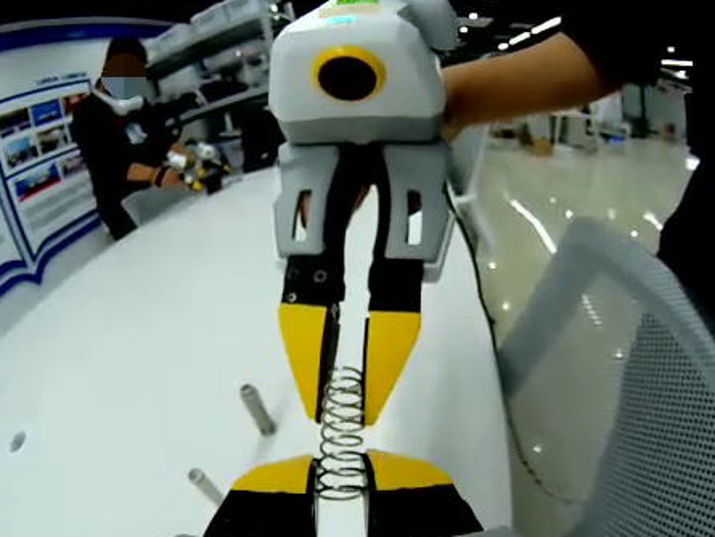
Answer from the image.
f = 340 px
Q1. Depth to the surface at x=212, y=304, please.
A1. I'd estimate 51.0 cm.

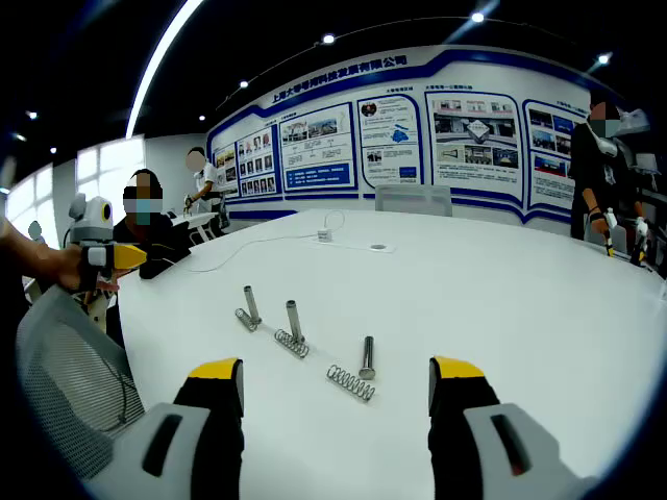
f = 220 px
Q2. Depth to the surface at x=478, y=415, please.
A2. I'd estimate 6.6 cm.

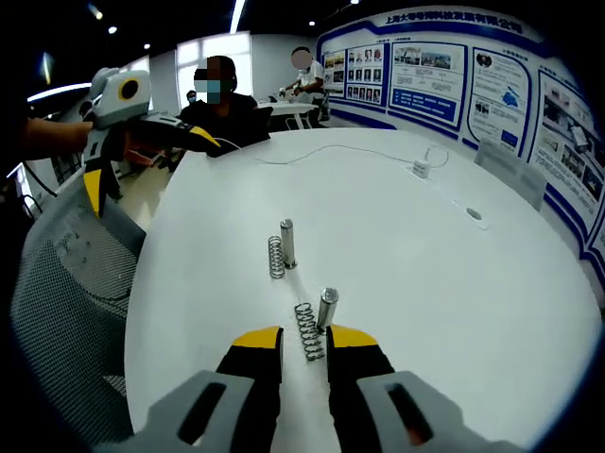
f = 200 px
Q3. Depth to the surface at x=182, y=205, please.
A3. I'd estimate 31.9 cm.

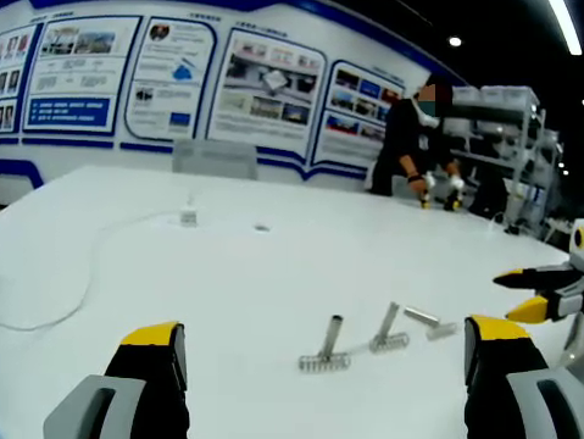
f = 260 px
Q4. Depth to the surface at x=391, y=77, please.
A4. I'd estimate 238.6 cm.

